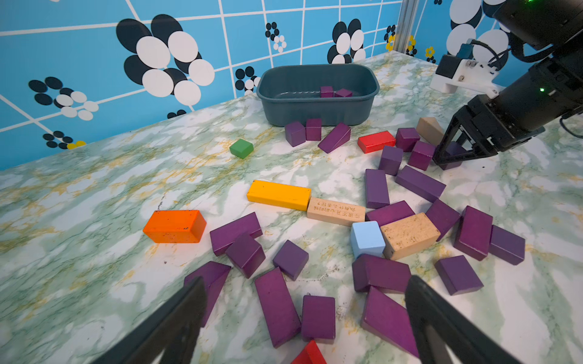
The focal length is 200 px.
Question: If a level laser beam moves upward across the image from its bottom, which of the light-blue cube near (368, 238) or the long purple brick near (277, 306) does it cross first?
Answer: The long purple brick

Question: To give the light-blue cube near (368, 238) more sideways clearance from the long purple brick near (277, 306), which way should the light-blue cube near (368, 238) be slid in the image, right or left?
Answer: Right

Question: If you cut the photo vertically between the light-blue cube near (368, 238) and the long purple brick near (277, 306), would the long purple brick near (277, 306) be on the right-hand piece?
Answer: No

